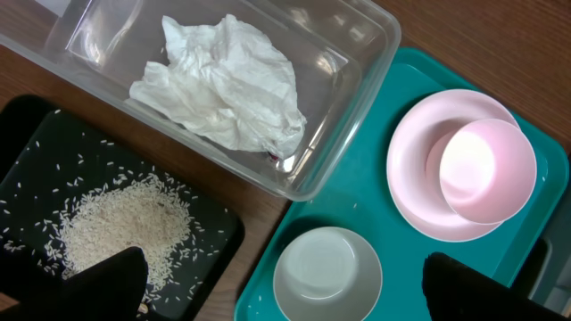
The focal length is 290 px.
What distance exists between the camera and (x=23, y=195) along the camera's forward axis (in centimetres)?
31.9

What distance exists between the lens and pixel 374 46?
279 mm

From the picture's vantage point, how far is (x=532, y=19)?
38.2 centimetres

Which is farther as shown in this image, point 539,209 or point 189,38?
point 539,209

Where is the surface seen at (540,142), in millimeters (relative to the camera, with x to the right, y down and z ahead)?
(336, -26, 379)

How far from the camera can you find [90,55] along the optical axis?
1.053 feet

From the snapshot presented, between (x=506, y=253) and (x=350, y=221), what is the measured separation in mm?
224

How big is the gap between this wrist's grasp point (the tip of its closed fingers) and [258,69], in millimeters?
238

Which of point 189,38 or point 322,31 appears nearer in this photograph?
point 189,38

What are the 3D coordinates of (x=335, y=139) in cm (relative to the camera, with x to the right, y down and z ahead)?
(5.6, -2.6, 33.6)

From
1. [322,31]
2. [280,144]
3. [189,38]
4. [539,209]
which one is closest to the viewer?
[280,144]

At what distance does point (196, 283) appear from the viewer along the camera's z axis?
0.344 m

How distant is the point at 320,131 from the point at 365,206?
0.359 ft

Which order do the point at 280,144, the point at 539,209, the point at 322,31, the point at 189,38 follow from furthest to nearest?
the point at 539,209, the point at 322,31, the point at 189,38, the point at 280,144

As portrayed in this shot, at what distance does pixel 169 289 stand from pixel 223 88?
24.2 centimetres

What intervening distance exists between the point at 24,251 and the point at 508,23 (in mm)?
653

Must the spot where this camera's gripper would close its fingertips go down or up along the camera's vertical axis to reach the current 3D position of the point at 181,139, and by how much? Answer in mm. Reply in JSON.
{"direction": "up", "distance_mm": 56}

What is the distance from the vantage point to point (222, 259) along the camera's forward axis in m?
0.347

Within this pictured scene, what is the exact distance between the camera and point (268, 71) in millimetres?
297

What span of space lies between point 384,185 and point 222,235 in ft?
0.688

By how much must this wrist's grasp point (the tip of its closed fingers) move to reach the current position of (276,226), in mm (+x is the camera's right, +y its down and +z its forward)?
(-12, 46, 259)

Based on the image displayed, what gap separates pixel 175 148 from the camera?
33.9cm

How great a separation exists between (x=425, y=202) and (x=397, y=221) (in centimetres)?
4.3

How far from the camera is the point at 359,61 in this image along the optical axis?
0.345 metres

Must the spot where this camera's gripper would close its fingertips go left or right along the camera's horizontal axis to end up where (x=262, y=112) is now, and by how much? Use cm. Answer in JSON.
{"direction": "left", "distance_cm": 2.2}

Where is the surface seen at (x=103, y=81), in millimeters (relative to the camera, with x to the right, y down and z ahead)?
(-205, -90, 323)
